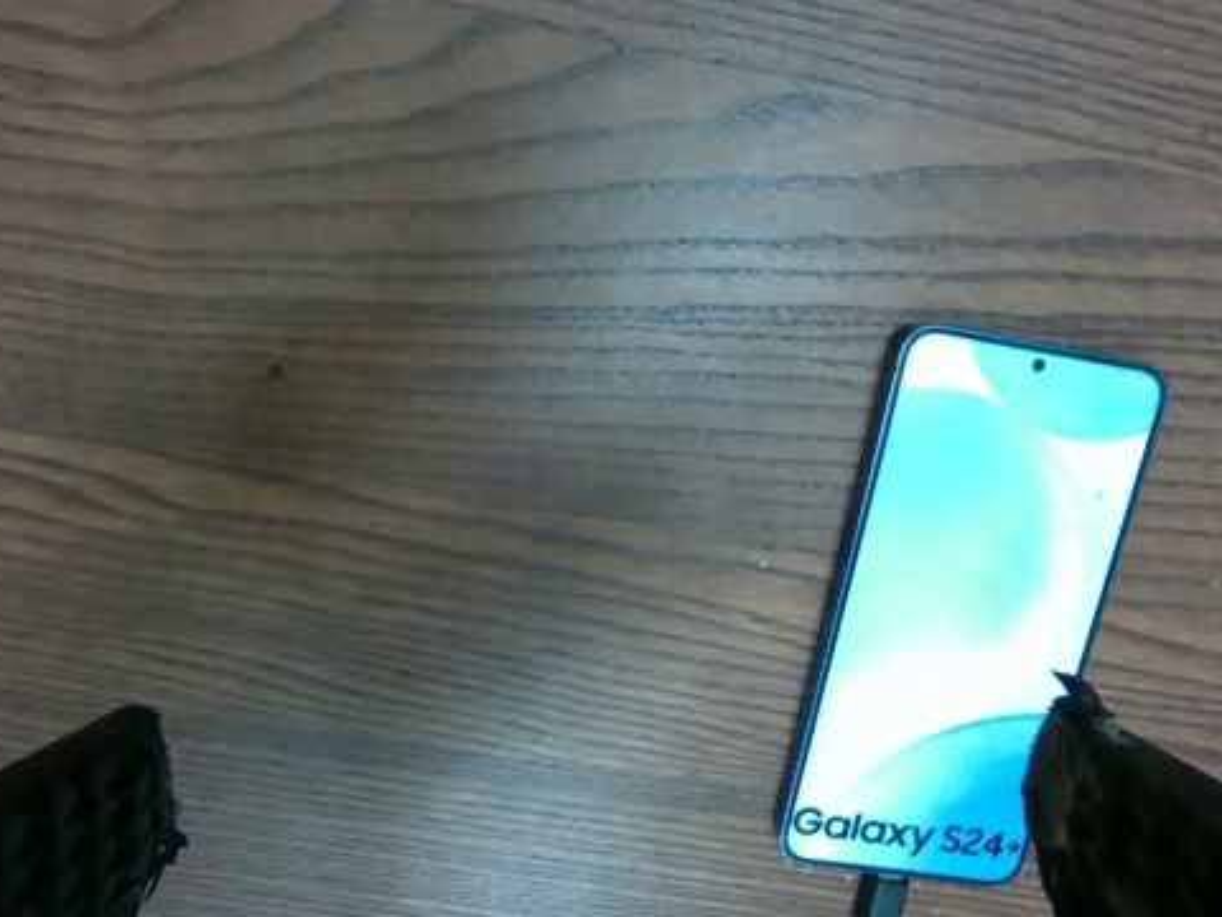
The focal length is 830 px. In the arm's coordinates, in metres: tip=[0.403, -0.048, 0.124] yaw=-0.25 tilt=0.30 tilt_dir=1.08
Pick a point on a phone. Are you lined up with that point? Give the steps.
Phone: at (1017, 424)
Spot straight below the gripper: (535, 505)
Error right in the picture ~ 0.127 m
Error up in the picture ~ 0.023 m
Picture right, in the arm's axes = (cos(yaw), sin(yaw)) = (cos(-0.25), sin(-0.25)) = (0.969, -0.247)
Picture up, in the arm's axes = (-sin(yaw), cos(yaw)) = (0.247, 0.969)
Move = error right * picture right + error up * picture up = 0.127 * (0.969, -0.247) + 0.023 * (0.247, 0.969) = (0.129, -0.009) m
Goal = tip + move = (0.403, -0.048) + (0.129, -0.009) = (0.532, -0.057) m
Distance to move = sqrt(0.129**2 + (-0.009)**2) = 0.129 m
Lined up (within 0.02 m)? 0.129 >= 0.02, so no
